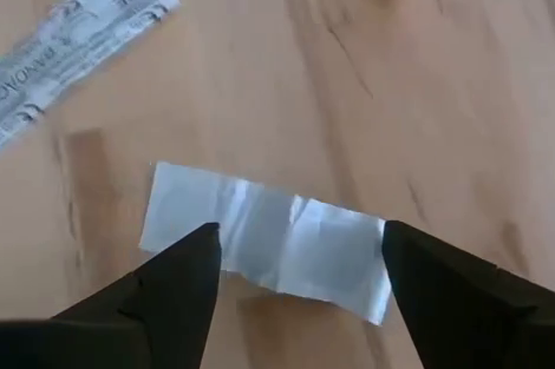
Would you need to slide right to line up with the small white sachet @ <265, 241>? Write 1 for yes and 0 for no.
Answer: 0
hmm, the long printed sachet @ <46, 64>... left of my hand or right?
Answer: Left.
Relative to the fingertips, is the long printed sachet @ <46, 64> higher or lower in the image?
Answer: Higher.
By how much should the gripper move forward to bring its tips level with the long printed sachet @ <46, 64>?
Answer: 36 mm.
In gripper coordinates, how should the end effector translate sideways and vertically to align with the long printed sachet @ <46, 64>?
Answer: Left: 87 mm, up: 44 mm.
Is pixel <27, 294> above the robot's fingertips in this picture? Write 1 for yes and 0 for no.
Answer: 0.
